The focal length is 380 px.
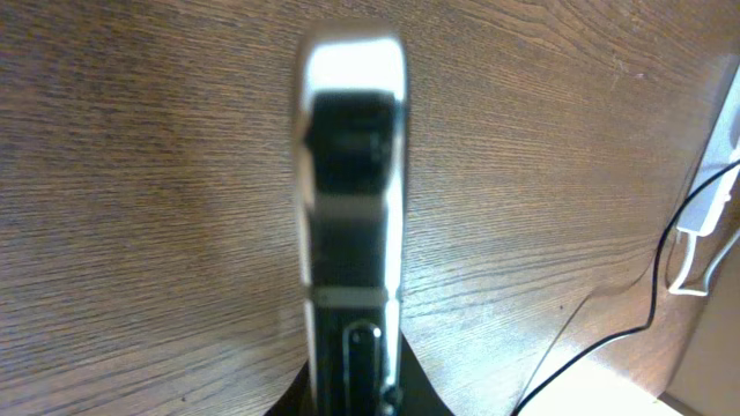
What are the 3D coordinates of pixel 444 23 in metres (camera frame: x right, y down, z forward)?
(0.033, -0.083, 0.168)

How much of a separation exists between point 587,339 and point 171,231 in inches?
16.73

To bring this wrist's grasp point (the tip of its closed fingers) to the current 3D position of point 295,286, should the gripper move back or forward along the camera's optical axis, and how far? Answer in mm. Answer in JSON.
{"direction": "forward", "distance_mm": 68}

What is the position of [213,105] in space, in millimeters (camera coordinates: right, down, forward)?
(-52, -34, 123)

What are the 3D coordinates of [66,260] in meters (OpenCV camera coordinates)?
(-0.092, 0.016, 0.112)

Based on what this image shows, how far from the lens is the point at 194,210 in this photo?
0.130 meters

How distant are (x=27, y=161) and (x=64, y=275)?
0.116 feet

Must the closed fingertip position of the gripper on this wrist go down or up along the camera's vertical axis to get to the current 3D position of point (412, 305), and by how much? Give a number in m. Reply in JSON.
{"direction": "down", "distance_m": 0.021}

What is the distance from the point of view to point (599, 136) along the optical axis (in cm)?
28.2

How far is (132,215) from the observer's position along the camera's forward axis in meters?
0.119

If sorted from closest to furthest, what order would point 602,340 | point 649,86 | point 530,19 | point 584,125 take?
point 530,19 → point 584,125 → point 649,86 → point 602,340

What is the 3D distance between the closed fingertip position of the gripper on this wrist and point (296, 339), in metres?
0.087

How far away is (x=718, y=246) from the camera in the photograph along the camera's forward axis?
2.102 feet

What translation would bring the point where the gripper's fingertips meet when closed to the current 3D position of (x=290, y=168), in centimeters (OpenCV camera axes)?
(-3.0, -4.9, 5.0)

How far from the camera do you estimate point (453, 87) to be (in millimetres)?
182

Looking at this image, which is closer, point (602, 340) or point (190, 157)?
point (190, 157)

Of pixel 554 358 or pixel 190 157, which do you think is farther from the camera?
pixel 554 358

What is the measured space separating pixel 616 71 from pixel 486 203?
0.153 m

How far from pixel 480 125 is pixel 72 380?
203 millimetres

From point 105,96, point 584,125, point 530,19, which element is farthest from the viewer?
point 584,125

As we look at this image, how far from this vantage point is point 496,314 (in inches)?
10.61

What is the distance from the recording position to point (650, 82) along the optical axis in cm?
30.5

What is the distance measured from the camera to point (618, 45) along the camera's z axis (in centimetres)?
25.9

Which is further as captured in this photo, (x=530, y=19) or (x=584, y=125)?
(x=584, y=125)

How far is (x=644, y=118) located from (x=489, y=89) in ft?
0.690

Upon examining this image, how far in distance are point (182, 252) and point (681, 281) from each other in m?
0.635

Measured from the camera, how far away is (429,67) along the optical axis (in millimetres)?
170
